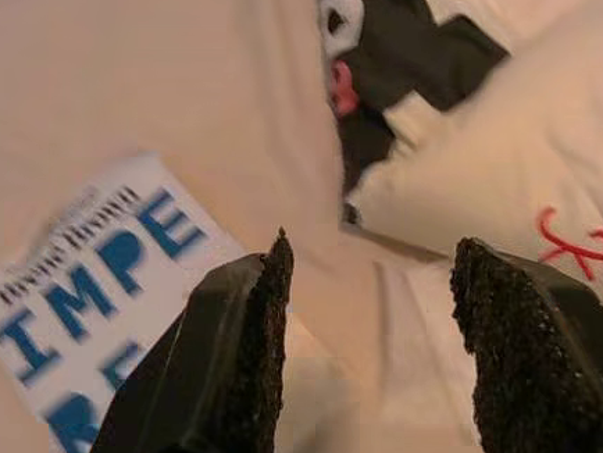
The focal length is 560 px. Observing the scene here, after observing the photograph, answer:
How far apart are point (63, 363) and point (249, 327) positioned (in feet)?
0.973

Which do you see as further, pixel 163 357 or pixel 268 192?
pixel 268 192

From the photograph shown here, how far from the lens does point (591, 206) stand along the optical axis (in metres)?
0.299

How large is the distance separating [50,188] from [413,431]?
0.286 m

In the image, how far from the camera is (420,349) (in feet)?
1.101

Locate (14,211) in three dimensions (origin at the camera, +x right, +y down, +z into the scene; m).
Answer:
(-0.194, -0.010, 0.384)

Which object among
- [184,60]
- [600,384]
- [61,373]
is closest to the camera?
[600,384]

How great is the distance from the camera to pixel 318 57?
0.445 meters

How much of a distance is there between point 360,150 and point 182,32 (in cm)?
19.2

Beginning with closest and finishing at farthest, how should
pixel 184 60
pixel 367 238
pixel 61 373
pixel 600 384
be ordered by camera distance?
pixel 600 384 → pixel 61 373 → pixel 367 238 → pixel 184 60

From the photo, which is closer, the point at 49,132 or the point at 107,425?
the point at 107,425

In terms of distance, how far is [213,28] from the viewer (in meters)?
0.458

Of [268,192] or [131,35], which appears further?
[131,35]

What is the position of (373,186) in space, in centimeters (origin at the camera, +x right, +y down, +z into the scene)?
(4.5, -2.4, 34.8)

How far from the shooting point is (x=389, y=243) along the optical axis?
368 millimetres

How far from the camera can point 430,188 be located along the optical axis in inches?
13.07

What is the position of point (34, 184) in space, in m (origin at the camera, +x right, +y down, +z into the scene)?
(-0.185, -0.029, 0.393)

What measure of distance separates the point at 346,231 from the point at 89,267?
16.5 centimetres

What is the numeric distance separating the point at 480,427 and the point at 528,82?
0.299 m

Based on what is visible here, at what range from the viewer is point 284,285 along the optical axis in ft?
0.350

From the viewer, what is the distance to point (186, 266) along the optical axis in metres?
0.345

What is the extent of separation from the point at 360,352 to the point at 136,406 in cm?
27.0

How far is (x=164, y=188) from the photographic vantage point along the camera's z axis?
0.365m
